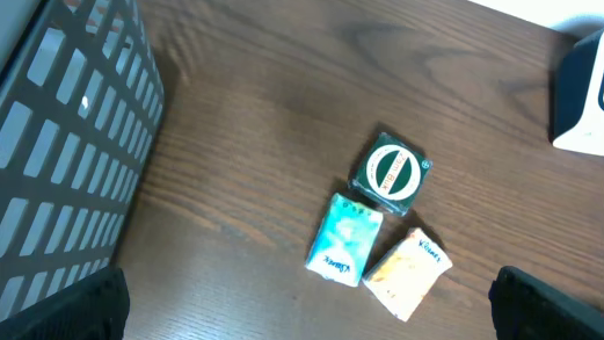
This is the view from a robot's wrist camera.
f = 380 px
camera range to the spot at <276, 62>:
416 millimetres
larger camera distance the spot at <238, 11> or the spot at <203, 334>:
The spot at <238, 11>
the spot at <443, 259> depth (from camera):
363 millimetres
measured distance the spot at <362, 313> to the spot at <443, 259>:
95 millimetres
